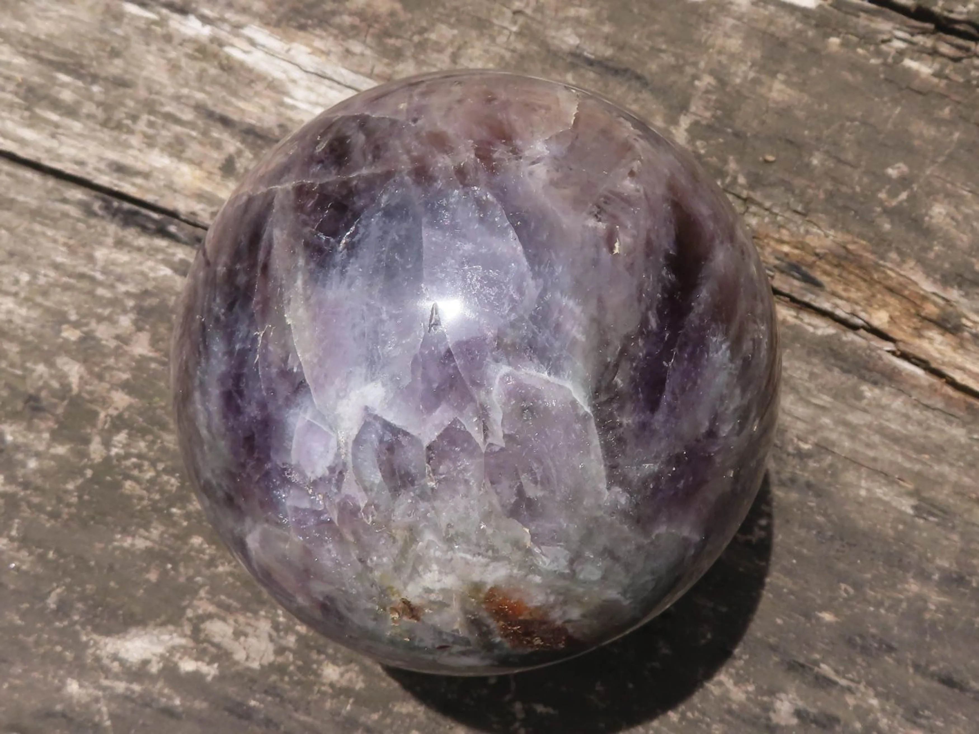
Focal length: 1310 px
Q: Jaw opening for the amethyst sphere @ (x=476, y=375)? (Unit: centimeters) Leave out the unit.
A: 6.4
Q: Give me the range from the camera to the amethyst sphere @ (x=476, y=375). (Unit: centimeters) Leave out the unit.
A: 13.2
